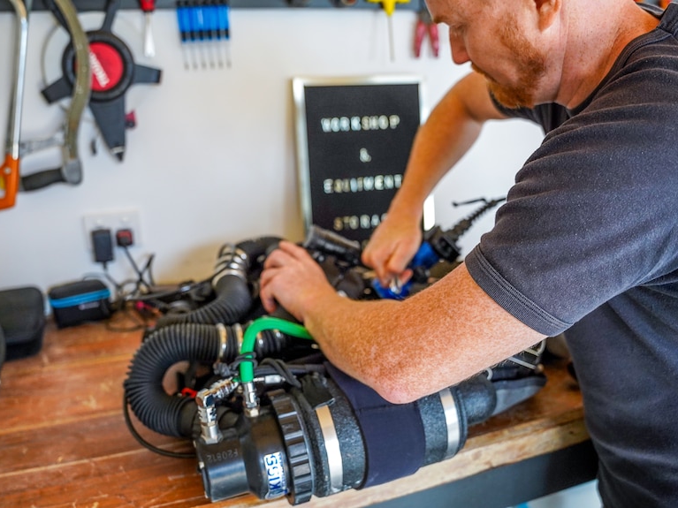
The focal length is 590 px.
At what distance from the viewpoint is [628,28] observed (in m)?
0.66

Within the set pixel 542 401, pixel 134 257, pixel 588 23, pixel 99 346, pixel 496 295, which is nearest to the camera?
pixel 496 295

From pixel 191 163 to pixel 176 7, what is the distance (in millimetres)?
317

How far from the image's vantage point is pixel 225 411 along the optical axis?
71 centimetres

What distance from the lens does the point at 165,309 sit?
1.16 metres

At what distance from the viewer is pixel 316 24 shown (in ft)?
4.31

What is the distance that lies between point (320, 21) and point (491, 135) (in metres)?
0.51

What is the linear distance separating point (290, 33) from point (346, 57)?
0.14 meters

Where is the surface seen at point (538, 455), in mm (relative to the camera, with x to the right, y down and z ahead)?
(281, 284, 836)

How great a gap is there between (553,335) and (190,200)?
0.95 meters

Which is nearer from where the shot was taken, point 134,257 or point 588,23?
point 588,23

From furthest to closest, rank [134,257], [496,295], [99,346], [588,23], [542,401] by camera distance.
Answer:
[134,257] > [99,346] > [542,401] > [588,23] > [496,295]

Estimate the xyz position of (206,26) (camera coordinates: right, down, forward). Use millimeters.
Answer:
(-272, -468, 1207)

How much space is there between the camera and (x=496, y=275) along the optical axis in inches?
21.4

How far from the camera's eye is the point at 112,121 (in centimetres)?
118

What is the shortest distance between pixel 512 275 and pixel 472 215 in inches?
21.8

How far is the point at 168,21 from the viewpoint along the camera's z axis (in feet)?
3.96

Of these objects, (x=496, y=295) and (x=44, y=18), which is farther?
(x=44, y=18)

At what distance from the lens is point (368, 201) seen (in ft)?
4.65

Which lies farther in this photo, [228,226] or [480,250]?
[228,226]

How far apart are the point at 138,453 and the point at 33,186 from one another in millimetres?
646

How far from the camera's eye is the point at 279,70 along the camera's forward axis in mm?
1314

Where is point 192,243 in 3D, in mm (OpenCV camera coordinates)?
(-336, -24, 1345)
